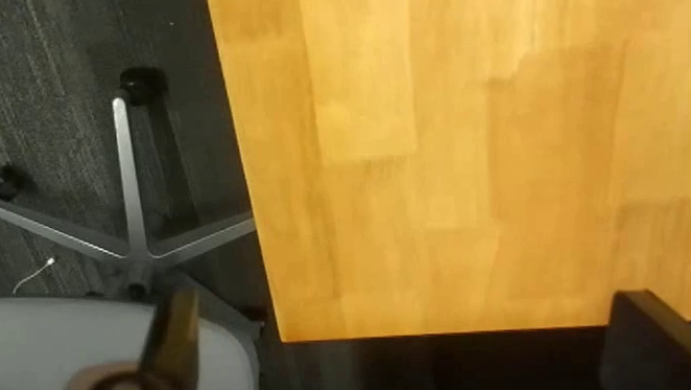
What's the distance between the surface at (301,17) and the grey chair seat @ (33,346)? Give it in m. 0.724 metres
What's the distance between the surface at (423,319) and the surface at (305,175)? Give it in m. 0.205 metres
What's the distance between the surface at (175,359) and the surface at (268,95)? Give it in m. 0.491 metres
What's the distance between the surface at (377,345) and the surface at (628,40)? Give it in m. 1.389 metres
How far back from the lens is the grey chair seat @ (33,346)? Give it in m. 1.048 metres
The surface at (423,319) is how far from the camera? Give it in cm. 75.4 centimetres
